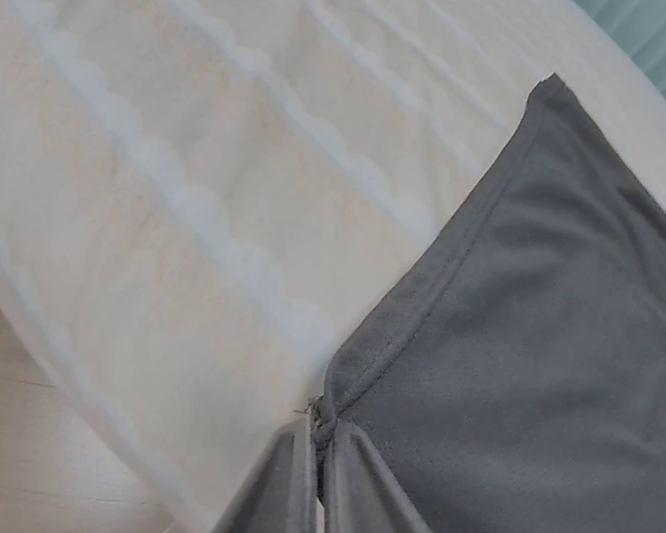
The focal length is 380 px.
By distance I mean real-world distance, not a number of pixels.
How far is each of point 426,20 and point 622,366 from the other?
0.299 metres

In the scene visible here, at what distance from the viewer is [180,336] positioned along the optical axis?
4.58 inches

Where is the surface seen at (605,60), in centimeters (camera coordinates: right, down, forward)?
(55.7, -40.2, 59.7)

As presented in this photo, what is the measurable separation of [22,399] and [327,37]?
0.544 metres

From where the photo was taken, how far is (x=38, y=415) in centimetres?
39.2

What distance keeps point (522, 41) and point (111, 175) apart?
1.516 feet

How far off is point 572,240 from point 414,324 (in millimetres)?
140

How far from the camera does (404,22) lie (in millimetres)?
264

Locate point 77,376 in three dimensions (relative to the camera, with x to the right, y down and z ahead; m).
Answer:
(-0.089, 0.040, 0.114)

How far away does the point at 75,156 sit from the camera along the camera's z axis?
12.0cm

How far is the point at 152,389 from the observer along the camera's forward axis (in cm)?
11.2

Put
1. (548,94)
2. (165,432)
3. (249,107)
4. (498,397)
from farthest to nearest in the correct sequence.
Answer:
1. (548,94)
2. (249,107)
3. (498,397)
4. (165,432)

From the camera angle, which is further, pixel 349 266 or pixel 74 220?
pixel 349 266

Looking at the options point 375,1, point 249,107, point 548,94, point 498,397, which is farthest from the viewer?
point 548,94

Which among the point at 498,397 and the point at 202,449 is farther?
the point at 498,397

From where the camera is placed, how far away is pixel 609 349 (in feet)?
0.597

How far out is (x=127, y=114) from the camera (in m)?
0.134

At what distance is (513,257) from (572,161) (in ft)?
0.517

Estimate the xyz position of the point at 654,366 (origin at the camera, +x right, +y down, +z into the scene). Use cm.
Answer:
(20.8, 6.8, 19.9)

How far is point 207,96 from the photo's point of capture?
0.503 feet

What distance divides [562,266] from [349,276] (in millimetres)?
130

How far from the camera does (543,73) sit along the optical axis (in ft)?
1.147

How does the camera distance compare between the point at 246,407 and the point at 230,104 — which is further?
the point at 230,104
